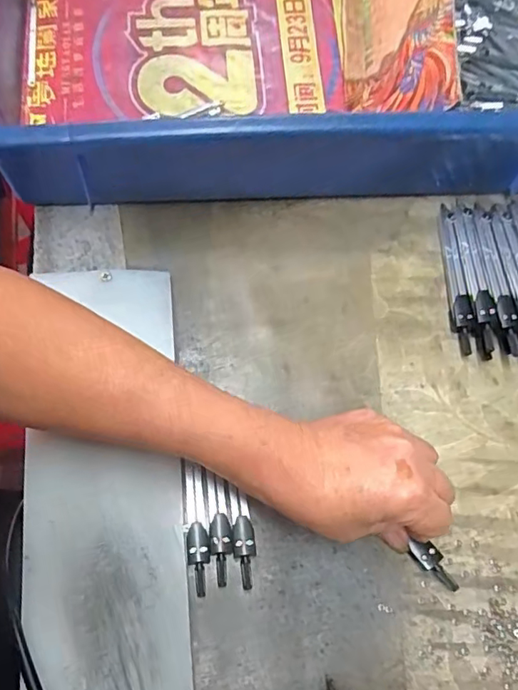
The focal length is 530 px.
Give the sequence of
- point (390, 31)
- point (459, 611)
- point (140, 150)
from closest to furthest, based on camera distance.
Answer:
point (459, 611), point (140, 150), point (390, 31)

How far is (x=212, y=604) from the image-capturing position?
0.936 feet

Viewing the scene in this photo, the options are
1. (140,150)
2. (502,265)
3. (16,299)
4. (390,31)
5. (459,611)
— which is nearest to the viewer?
(16,299)

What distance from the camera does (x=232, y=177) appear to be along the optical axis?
0.378 m

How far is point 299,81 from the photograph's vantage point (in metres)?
0.447

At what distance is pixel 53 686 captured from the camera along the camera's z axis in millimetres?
252

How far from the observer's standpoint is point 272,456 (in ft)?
0.864

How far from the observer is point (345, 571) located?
0.993 feet

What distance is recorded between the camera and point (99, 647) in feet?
0.868

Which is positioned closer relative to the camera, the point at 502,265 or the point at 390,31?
the point at 502,265

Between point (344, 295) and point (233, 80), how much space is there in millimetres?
191

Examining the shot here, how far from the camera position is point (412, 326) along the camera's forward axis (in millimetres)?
378

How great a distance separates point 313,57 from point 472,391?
28.5 centimetres

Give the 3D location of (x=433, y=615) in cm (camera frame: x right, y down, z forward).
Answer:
(10.3, 16.2, 29.7)

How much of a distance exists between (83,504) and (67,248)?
182mm

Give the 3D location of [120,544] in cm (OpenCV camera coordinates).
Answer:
(-8.0, 11.7, 28.8)

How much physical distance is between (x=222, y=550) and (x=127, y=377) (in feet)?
0.384

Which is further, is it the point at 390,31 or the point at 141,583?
the point at 390,31

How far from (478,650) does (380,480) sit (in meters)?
0.133

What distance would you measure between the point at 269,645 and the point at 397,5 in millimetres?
430

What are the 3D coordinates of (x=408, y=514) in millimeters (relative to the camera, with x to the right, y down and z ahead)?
(73, 86, 256)

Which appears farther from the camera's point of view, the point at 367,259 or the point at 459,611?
the point at 367,259

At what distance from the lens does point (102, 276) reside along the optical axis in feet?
1.186
